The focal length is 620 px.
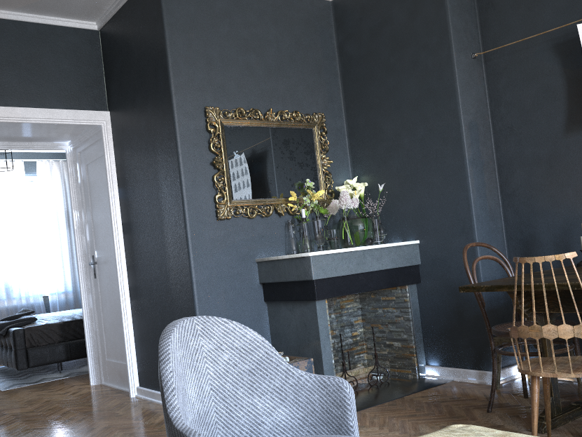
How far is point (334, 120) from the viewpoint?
491 centimetres

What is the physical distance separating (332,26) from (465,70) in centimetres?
130

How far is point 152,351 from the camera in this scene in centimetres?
460

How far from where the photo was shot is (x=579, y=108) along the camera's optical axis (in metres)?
3.77

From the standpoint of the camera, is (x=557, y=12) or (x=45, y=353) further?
(x=45, y=353)

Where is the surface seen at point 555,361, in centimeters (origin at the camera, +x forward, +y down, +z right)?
(248, 57, 105)

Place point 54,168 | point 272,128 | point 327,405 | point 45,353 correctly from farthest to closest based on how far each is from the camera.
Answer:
point 54,168
point 45,353
point 272,128
point 327,405

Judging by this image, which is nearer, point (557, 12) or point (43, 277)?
point (557, 12)

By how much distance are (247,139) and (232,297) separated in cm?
111

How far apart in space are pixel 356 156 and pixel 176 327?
3333 millimetres

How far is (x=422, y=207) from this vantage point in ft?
14.4

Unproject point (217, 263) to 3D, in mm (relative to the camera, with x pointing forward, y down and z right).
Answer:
(4136, 300, -492)

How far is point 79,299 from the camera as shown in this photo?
29.9 ft

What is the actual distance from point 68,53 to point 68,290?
5.03 metres

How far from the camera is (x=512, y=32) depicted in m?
4.11

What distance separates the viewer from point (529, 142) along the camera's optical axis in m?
4.04

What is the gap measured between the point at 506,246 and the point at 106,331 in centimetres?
343

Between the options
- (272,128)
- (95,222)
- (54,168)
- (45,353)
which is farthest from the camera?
(54,168)

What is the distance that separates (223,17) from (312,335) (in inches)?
90.0

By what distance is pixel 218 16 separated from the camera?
4381mm

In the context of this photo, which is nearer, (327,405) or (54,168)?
(327,405)

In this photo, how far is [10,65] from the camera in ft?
15.1

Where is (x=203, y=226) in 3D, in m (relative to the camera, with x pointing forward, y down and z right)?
(4.11, 0.05, -0.58)
